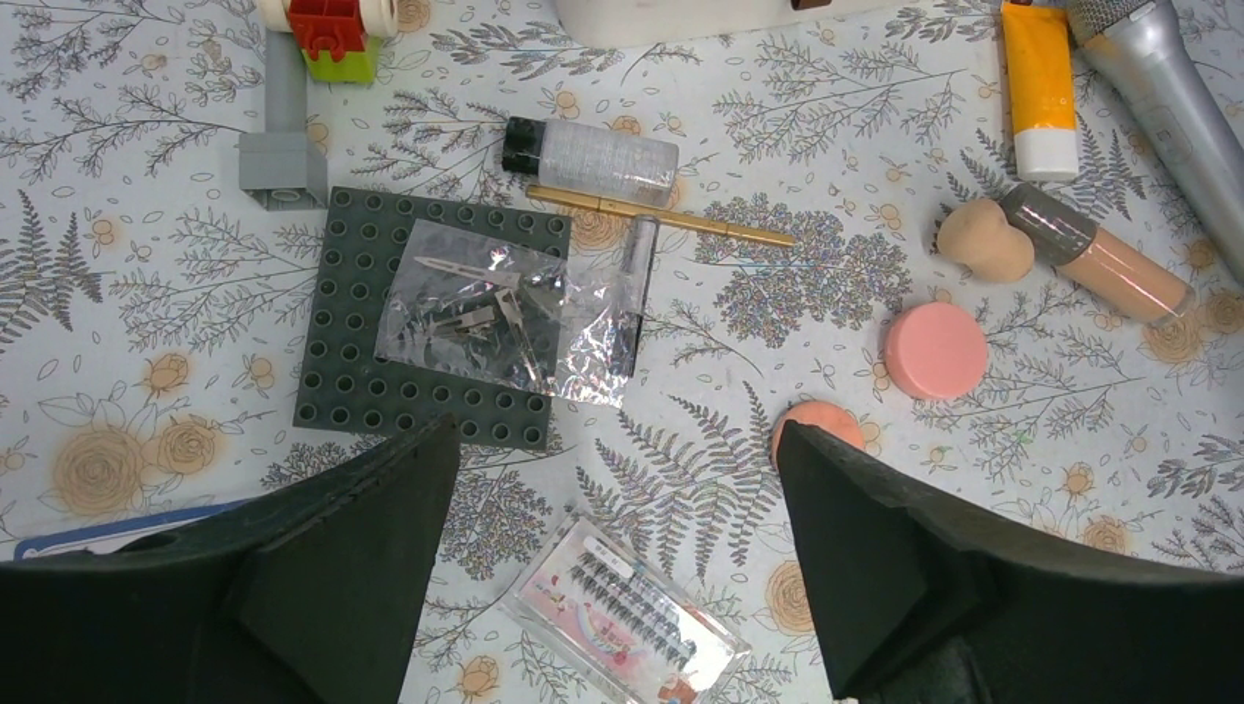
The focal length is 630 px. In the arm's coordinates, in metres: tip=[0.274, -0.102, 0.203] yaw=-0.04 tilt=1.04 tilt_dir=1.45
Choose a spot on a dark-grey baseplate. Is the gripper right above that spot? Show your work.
Dark-grey baseplate: pixel (364, 395)
Going straight down, the gripper lands at: (574, 452)
Gap right in the picture ≈ -0.106 m
Gap up in the picture ≈ 0.028 m
Picture right, in the arm's axes = (cos(yaw), sin(yaw)) = (cos(-0.04), sin(-0.04)) = (0.999, -0.040)
Picture up, in the arm's axes = (-sin(yaw), cos(yaw)) = (0.040, 0.999)
Move = gap right × picture right + gap up × picture up = -0.106 × (0.999, -0.040) + 0.028 × (0.040, 0.999) = (-0.105, 0.032) m
Goal = tip + move = (0.274, -0.102) + (-0.105, 0.032) = (0.169, -0.070) m
Distance to move = √((-0.105)² + 0.032²) = 0.110 m
Lined up (within 0.02 m)? 0.110 ≥ 0.02, so no
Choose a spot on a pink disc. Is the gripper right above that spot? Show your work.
Pink disc: pixel (935, 341)
Going straight down, the gripper lands at: (574, 452)
Gap right in the picture ≈ 0.201 m
Gap up in the picture ≈ 0.062 m
Picture right, in the arm's axes = (cos(yaw), sin(yaw)) = (cos(-0.04), sin(-0.04)) = (0.999, -0.040)
Picture up, in the arm's axes = (-sin(yaw), cos(yaw)) = (0.040, 0.999)
Move = gap right × picture right + gap up × picture up = 0.201 × (0.999, -0.040) + 0.062 × (0.040, 0.999) = (0.203, 0.054) m
Goal = tip + move = (0.274, -0.102) + (0.203, 0.054) = (0.477, -0.048) m
Distance to move = √(0.203² + 0.054²) = 0.210 m
Lined up (within 0.02 m)? 0.210 ≥ 0.02, so no
